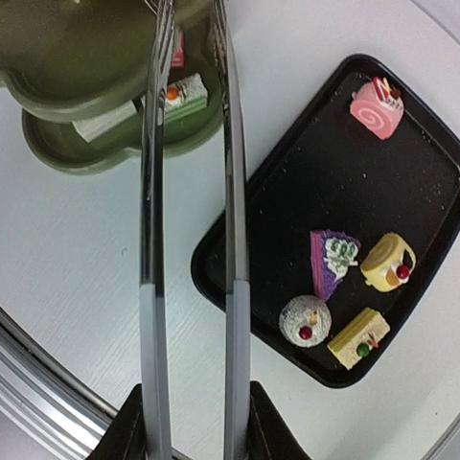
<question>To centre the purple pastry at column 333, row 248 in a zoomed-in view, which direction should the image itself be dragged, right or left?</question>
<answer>left</answer>
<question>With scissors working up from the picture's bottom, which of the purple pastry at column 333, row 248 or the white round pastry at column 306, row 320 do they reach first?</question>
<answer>the white round pastry</answer>
